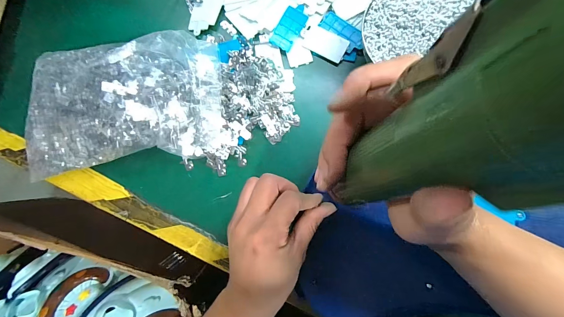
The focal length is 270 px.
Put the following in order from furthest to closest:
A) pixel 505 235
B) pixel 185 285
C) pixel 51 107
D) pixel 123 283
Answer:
pixel 123 283 > pixel 185 285 > pixel 51 107 > pixel 505 235

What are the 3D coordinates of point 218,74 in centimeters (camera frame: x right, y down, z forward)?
(-8.4, -11.0, 35.2)

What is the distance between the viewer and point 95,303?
578 millimetres

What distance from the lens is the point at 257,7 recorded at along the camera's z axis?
14.99 inches

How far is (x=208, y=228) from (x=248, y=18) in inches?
11.64

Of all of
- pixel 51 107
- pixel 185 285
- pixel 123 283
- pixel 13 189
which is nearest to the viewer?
pixel 51 107

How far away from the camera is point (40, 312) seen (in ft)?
1.94

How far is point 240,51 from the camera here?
371 mm

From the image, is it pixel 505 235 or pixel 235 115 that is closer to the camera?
pixel 505 235

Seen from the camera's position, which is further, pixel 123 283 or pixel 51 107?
pixel 123 283

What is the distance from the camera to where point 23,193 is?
3.764 ft

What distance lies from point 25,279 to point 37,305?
7.3 centimetres

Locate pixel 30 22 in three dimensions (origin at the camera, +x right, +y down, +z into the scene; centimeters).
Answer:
(-36.8, -19.9, 39.1)

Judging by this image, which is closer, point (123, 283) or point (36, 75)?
point (36, 75)

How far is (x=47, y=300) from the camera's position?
609mm

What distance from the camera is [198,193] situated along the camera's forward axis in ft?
1.16

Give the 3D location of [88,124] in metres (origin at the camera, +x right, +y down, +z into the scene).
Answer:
(-0.238, -0.042, 0.330)

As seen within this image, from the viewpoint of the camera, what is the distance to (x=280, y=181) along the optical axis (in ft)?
0.82

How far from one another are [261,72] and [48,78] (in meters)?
0.27

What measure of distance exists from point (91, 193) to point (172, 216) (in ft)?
0.41

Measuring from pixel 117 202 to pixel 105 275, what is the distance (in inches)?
16.37

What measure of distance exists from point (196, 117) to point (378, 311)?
0.32 metres

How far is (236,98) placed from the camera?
1.164 feet
